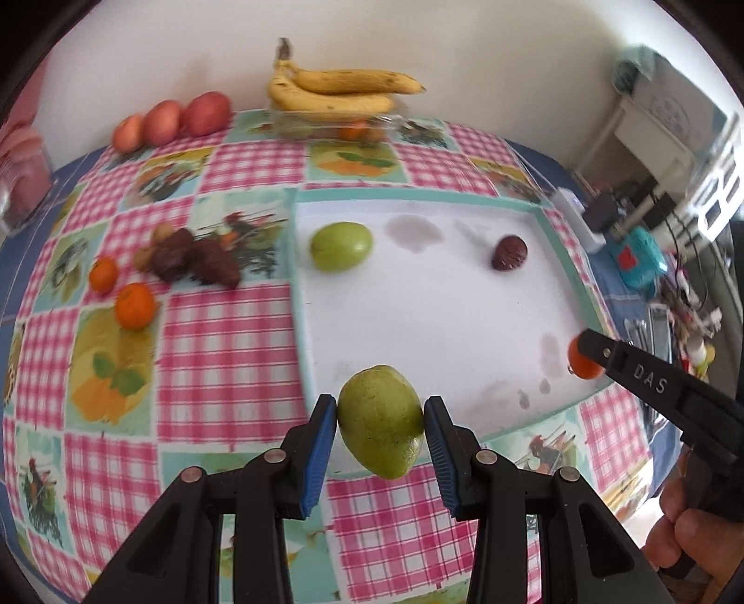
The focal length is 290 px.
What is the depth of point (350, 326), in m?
0.212
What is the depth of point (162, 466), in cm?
14.0
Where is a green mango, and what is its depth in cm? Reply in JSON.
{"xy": [380, 420], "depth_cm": 10.7}
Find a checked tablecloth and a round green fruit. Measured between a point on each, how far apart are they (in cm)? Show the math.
Checked tablecloth: at (222, 344), depth ≈ 18.9 cm
Round green fruit: at (342, 245), depth ≈ 20.2 cm
Difference in the image plane ≈ 11.4 cm
Depth difference = 20.2 − 18.9 = 1.3 cm
Straight-line distance = √(difference in the image plane² + depth difference²) = √(11.4² + 1.3²) = 11.5 cm
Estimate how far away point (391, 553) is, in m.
0.147
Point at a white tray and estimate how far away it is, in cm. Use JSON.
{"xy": [433, 297], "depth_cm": 23.6}
